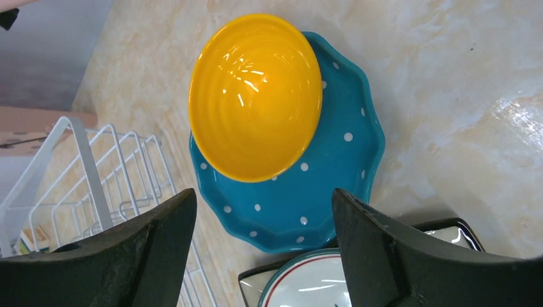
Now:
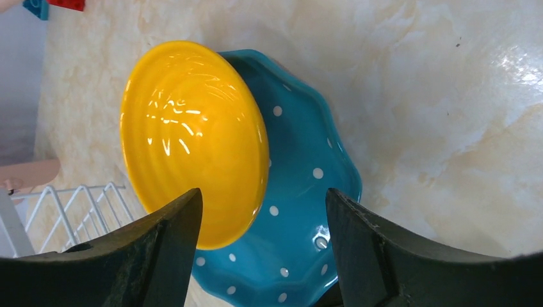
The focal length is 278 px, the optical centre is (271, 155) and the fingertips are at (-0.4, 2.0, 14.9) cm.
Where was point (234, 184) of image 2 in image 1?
[276, 137]
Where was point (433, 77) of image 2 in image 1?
[450, 71]
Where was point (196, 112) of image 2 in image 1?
[259, 73]
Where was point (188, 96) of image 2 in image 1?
[257, 60]
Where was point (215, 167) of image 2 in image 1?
[263, 120]
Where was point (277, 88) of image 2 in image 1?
[326, 66]
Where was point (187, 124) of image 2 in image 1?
[249, 82]
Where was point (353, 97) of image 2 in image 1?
[385, 81]
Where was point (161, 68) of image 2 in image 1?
[240, 34]
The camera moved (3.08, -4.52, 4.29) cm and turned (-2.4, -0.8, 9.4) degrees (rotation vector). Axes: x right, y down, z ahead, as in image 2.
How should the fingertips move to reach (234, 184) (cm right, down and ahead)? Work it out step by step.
Same point in image 1: (276, 137)
Lens distortion: small
Corrected for the turn = (276, 137) rotated by (2.4, 0.8, -9.4) degrees = (276, 124)
Disparity in y = 124 - 184 = -60 px
Pixels from centre = 124 - 155 = -31 px
Depth = (focal length × move down - pixels from centre × move ahead) / disparity = (278 × (-4.52) - (-31) × 4.29) / (-60) = (-1256.56 - (-132.99)) / (-60) = -1123.57 / (-60) = 18.7 cm
Right of the camera = (x - centre x) × depth / focal length = (234 - 271) × 18.7 / 278 = -2.5 cm
Down from the camera = (y - centre y) × depth / focal length = (184 - 155) × 18.7 / 278 = 2.0 cm
From the fingertips = (right, down, depth) - fingertips = (-2.5, 2.0, 18.7) - (-0.4, 2.0, 14.9) = (-2.1, 0.0, 3.8) cm
Between the fingers? no
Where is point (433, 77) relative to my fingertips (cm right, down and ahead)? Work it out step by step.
Same point in image 1: (450, 71)
Lens distortion: small
Corrected for the turn = (450, 71) rotated by (2.4, 0.8, -9.4) degrees = (441, 28)
Disparity in y = 28 - 77 = -49 px
Pixels from centre = 28 - 155 = -127 px
Depth = (focal length × move down - pixels from centre × move ahead) / disparity = (278 × (-4.52) - (-127) × 4.29) / (-49) = (-1256.56 - (-544.83)) / (-49) = -711.73 / (-49) = 14.5 cm
Right of the camera = (x - centre x) × depth / focal length = (433 - 271) × 14.5 / 278 = 8.4 cm
Down from the camera = (y - centre y) × depth / focal length = (77 - 155) × 14.5 / 278 = -4.1 cm
From the fingertips = (right, down, depth) - fingertips = (8.4, -4.1, 14.5) - (-0.4, 2.0, 14.9) = (8.8, -6.1, -0.4) cm
Between the fingers? no
